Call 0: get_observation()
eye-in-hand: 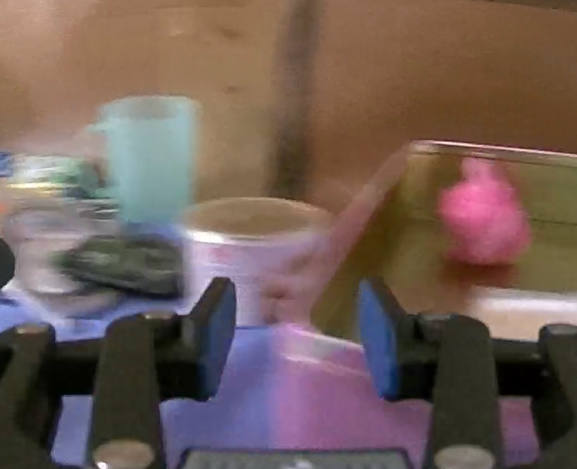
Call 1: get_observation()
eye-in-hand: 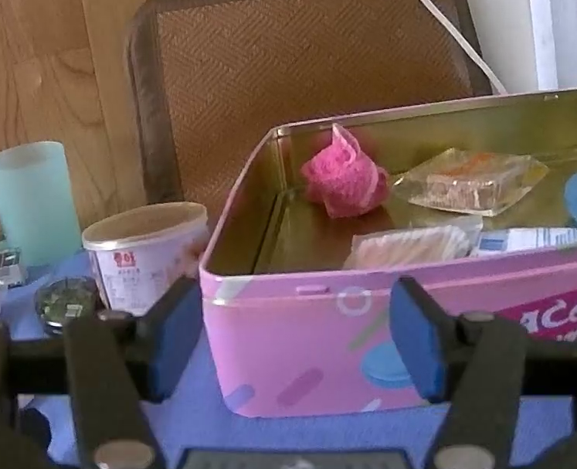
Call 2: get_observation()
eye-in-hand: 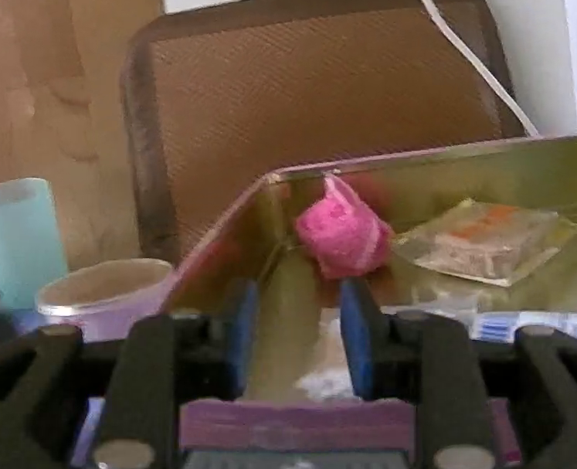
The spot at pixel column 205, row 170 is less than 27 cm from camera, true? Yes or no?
No.

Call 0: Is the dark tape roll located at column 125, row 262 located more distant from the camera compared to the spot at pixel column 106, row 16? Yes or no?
No.

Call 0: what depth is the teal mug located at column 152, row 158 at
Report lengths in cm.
About 48.2 cm.

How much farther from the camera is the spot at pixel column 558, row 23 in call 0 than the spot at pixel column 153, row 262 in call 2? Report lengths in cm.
10.5 cm.

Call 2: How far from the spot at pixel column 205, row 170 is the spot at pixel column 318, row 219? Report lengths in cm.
About 16.3 cm.

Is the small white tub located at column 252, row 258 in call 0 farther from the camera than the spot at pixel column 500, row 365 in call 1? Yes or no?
Yes.

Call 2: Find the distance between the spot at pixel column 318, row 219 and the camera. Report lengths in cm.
About 38.9 cm.

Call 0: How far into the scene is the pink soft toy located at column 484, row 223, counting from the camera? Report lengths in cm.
About 37.3 cm.

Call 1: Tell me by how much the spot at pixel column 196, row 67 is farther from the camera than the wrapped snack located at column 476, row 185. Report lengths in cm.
About 13.8 cm.

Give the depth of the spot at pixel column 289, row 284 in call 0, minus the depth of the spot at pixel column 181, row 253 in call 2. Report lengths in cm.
-20.9 cm.

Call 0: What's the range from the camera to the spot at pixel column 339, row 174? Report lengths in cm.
About 52.7 cm.

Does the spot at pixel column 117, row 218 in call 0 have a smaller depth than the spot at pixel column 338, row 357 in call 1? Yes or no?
No.

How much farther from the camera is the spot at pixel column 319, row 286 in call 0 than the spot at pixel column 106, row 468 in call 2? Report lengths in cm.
16.1 cm.

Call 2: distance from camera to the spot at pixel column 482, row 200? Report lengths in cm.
About 42.9 cm.

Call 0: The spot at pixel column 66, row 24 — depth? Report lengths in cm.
About 55.1 cm.

